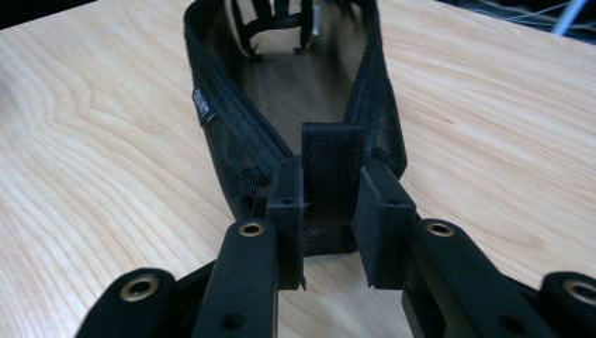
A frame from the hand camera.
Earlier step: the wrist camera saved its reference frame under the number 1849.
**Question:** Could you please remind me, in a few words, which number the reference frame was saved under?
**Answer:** Frame number 1849

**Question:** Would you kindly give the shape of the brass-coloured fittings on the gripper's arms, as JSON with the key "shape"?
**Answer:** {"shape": "round"}

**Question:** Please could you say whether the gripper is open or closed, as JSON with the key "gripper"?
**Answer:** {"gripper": "open"}

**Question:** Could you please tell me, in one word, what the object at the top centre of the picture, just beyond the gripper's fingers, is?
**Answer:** Pouch

**Question:** In this picture, how far from the camera is the spot at (239, 255)? Measure in centimeters. Reply in plain English.
**Answer:** Maybe 6.3 cm.

**Question:** The pouch near (295, 85) farther than the spot at (252, 226) by? Measure in centimeters. Reply in plain English.
**Answer:** 17.4 cm farther.

